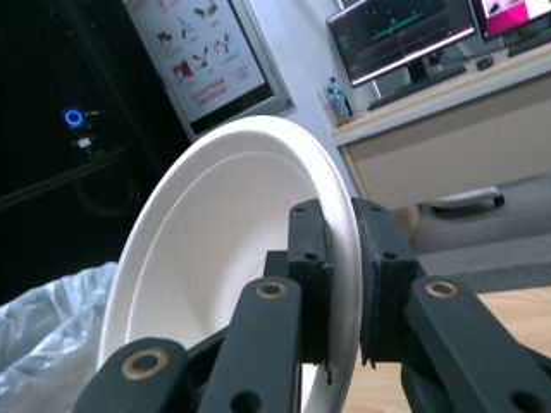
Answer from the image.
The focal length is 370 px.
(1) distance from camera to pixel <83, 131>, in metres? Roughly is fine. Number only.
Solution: 1.58
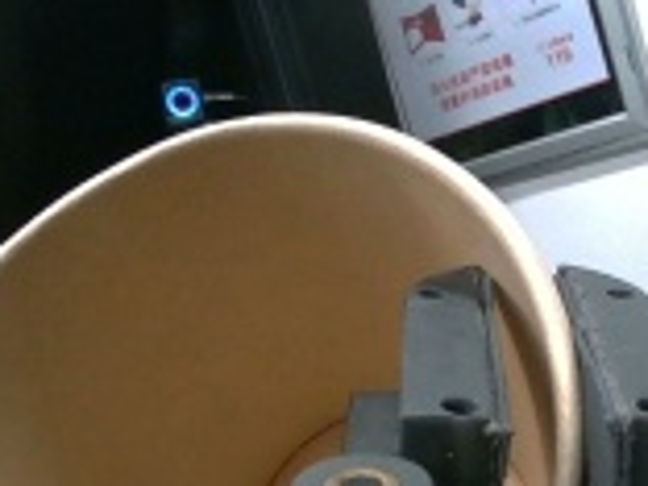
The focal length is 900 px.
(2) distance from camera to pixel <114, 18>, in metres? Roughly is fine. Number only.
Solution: 1.68
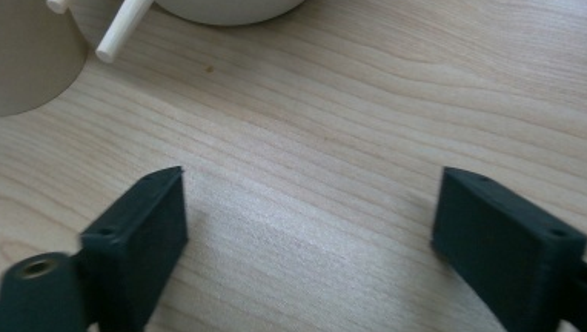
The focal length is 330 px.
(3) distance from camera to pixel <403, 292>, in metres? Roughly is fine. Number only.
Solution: 0.11
